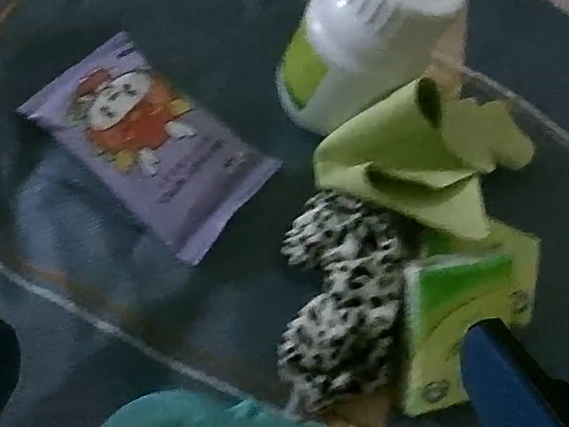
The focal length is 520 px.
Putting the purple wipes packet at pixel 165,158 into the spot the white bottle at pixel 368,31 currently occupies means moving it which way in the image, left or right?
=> right
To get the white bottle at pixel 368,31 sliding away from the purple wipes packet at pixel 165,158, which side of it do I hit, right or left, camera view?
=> left
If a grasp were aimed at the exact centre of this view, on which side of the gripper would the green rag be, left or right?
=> right
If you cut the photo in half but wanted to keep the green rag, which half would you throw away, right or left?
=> left
